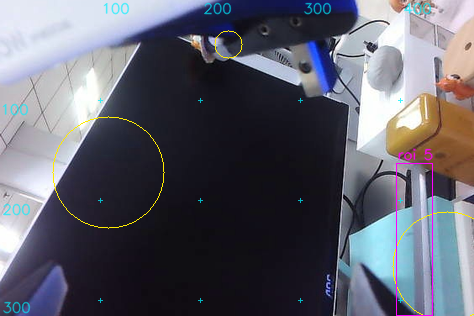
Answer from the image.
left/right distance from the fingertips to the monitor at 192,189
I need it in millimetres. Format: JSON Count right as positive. {"right_mm": -49}
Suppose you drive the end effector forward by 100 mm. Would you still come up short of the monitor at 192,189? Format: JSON {"estimate": true}
